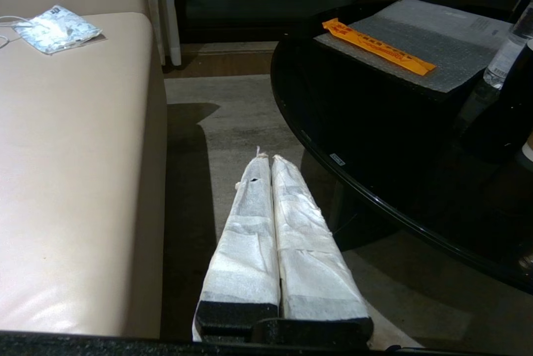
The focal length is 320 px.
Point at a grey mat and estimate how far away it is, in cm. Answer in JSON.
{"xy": [449, 46], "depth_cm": 71.4}
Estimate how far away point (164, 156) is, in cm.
74.3
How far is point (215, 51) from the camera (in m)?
1.613
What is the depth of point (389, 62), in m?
0.652
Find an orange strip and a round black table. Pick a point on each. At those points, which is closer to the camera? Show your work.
Orange strip: pixel (377, 45), depth: about 68.4 cm
Round black table: pixel (367, 197), depth: about 41.6 cm
Depths: 41.6 < 68.4
Closer: round black table
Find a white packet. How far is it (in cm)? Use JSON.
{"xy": [57, 29], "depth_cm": 65.7}
